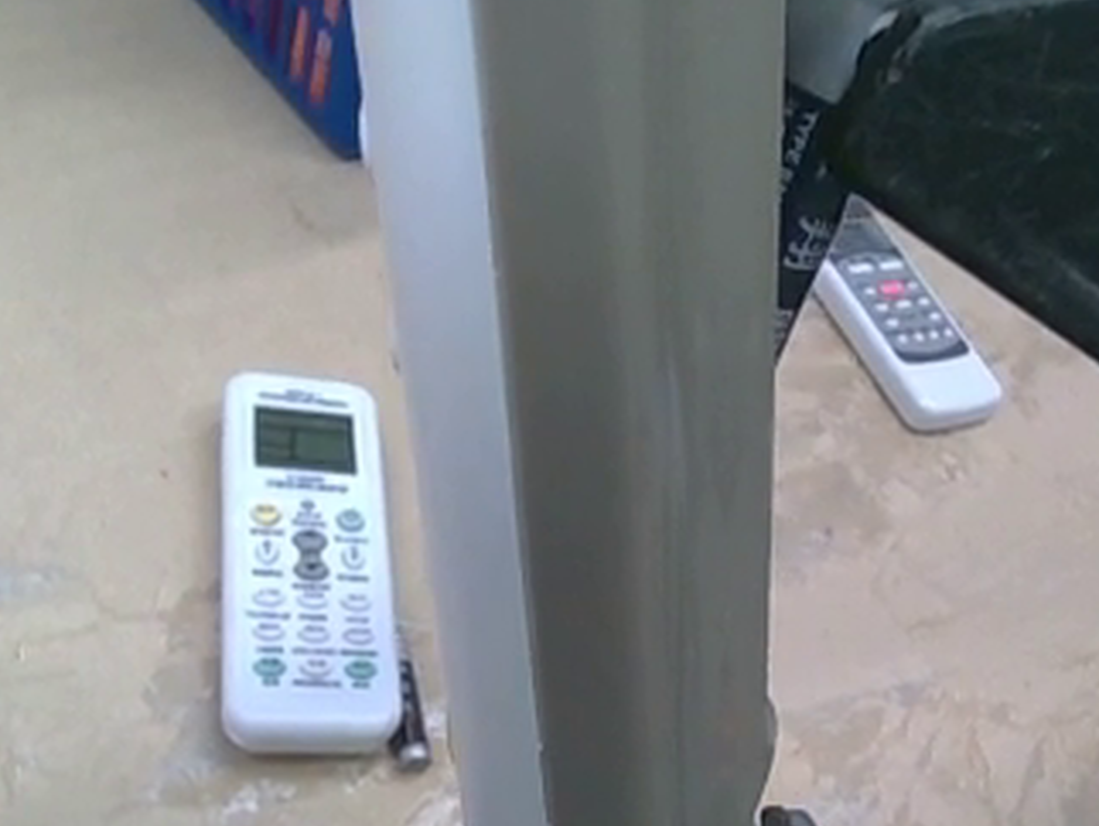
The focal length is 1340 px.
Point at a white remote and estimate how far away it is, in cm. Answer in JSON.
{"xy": [308, 585], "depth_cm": 38.9}
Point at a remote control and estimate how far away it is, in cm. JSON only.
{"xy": [878, 295], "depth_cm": 59.3}
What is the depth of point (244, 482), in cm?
40.1
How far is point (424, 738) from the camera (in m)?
0.395
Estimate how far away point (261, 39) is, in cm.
52.3
